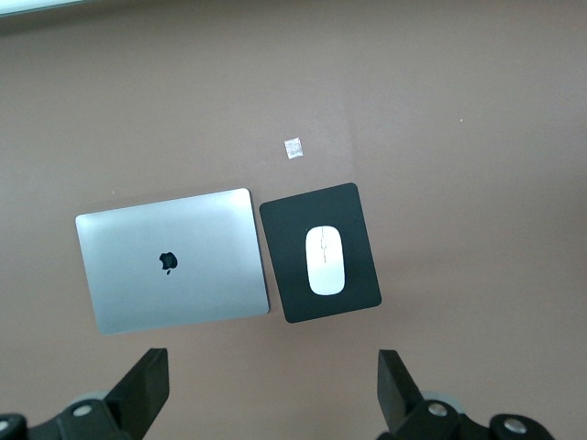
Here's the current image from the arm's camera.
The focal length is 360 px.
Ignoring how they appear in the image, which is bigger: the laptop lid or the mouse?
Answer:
the laptop lid
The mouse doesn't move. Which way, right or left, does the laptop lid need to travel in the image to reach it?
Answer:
right
